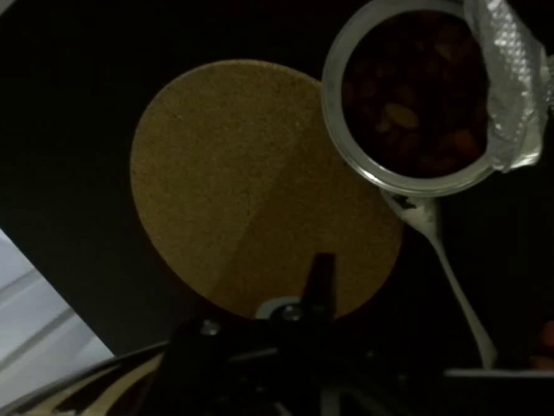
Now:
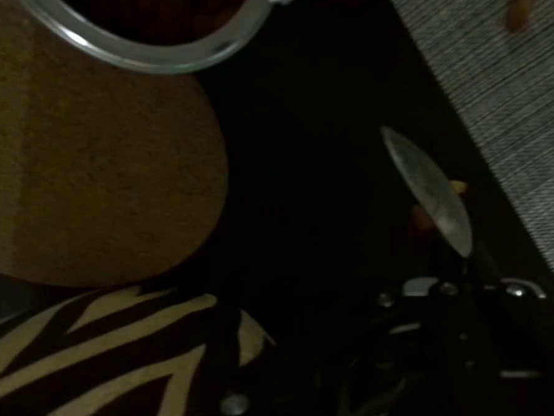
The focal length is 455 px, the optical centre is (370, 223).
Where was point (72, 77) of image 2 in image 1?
[314, 166]
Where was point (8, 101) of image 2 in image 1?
[264, 173]
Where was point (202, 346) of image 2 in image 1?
hidden
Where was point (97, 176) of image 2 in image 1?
[299, 237]
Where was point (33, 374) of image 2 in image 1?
hidden
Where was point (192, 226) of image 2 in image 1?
[353, 291]
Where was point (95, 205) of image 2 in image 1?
[289, 258]
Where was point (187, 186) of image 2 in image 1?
[363, 259]
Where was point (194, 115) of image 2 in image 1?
[389, 208]
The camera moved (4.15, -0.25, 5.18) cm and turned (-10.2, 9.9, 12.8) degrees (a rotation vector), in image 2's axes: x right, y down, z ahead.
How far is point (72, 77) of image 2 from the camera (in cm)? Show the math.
In image 1: (314, 166)
Lens distortion: small
Corrected for the turn = (314, 166) rotated by (10.2, -9.9, -12.8) degrees = (206, 102)
Disparity in x = 206 - 72 = 134 px
Pixels from centre = 206 - 370 = -164 px
Depth = (focal length · move right - pixels from centre · move ahead) / disparity = (455 · 4.15 - (-164) · 5.18) / 134 = (1888.25 - (-849.52)) / 134 = 2737.77 / 134 = 20.4 cm
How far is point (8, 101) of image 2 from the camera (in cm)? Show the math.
In image 1: (264, 173)
Lens distortion: small
Corrected for the turn = (264, 173) rotated by (10.2, -9.9, -12.8) degrees = (153, 120)
Disparity in x = 153 - 8 = 145 px
Pixels from centre = 153 - 370 = -217 px
Depth = (focal length · move right - pixels from centre · move ahead) / disparity = (455 · 4.15 - (-217) · 5.18) / 145 = (1888.25 - (-1124.06)) / 145 = 3012.31 / 145 = 20.8 cm
